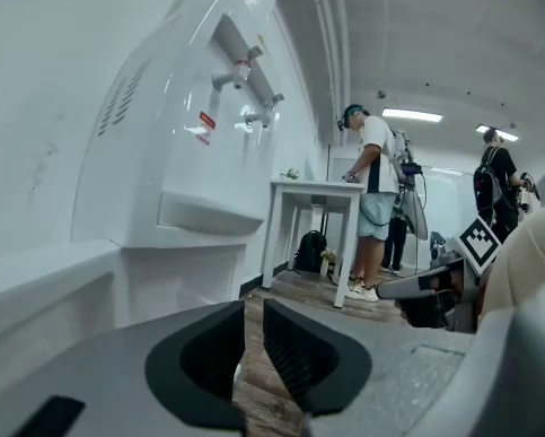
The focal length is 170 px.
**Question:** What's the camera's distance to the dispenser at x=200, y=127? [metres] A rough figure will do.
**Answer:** 0.21m.

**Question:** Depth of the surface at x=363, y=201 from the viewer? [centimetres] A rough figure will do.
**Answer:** 115cm.

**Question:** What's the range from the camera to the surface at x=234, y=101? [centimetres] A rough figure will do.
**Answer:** 27cm.

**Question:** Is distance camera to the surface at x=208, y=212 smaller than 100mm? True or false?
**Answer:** False.

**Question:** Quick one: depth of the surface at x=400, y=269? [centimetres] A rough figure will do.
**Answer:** 256cm.

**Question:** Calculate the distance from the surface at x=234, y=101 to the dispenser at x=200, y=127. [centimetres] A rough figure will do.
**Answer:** 11cm.

